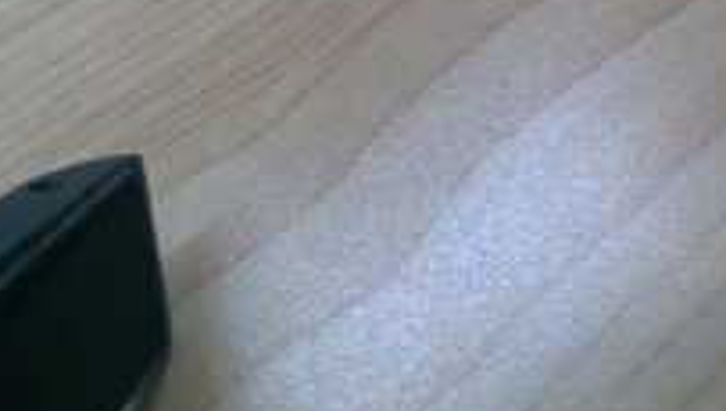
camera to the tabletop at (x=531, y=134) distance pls 0.104 metres
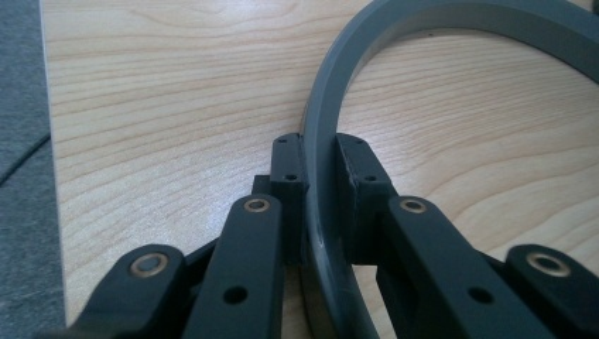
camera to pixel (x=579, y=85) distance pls 0.185 metres
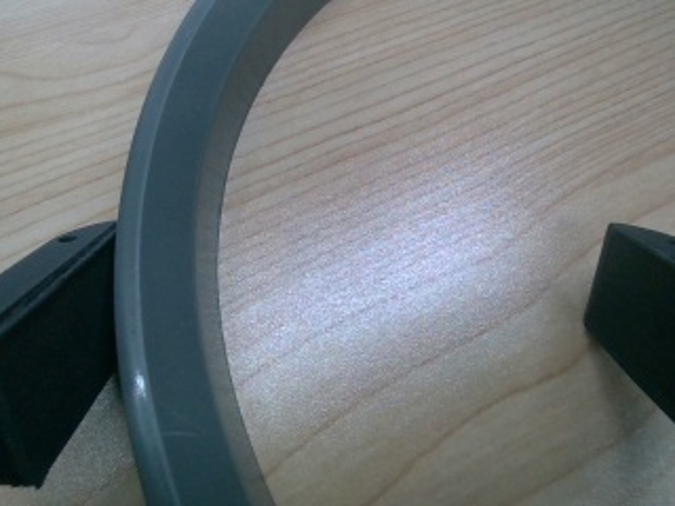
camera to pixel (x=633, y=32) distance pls 0.130 metres
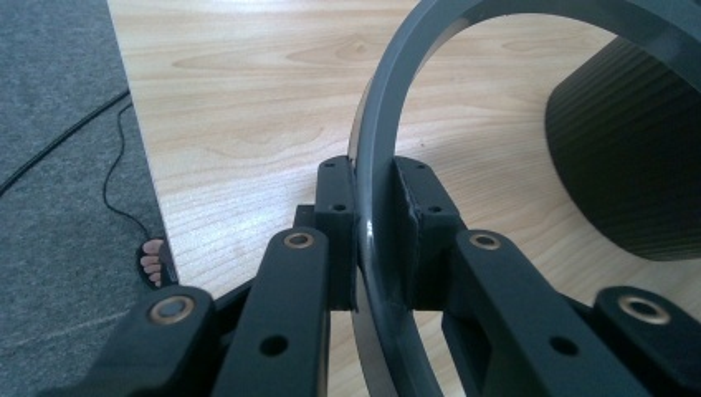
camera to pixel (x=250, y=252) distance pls 0.204 metres
